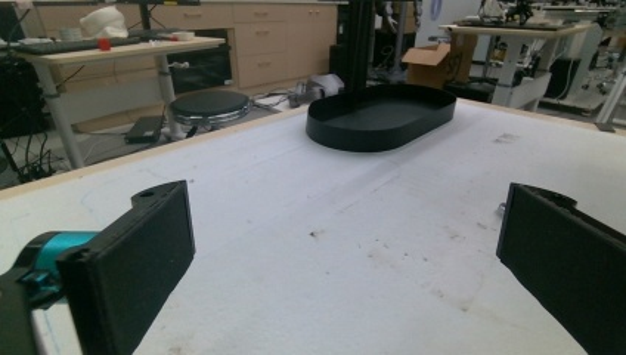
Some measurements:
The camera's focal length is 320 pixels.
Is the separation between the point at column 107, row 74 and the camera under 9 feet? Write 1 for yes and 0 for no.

1

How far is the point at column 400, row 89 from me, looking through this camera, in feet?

2.0

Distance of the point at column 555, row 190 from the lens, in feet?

1.1

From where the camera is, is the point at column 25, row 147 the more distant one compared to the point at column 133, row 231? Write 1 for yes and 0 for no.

1

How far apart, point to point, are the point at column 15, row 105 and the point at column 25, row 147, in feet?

0.8

